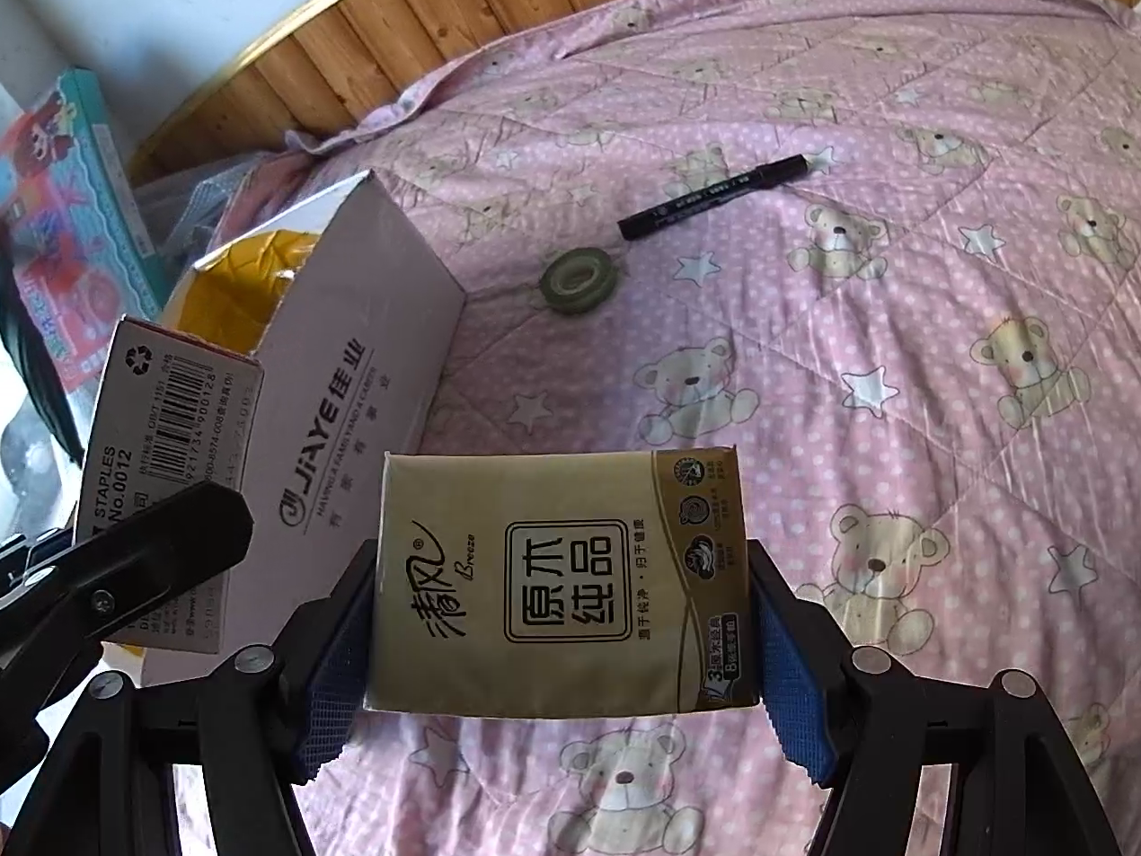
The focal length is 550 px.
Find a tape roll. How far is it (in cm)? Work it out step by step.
Position in the image: (576, 278)
Opposite edges: (546, 303), (610, 257)
Apparent size = sqrt((610 - 546)^2 + (303 - 257)^2) = 79 px
Real size ≈ 4.9 cm
Depth = focal length * real size / apparent size = 550 * 4.9 / 79 = 34.1 cm
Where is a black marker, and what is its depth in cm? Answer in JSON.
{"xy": [776, 173], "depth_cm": 31.6}
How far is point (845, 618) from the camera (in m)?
0.18
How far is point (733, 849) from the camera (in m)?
0.14
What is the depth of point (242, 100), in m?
0.67
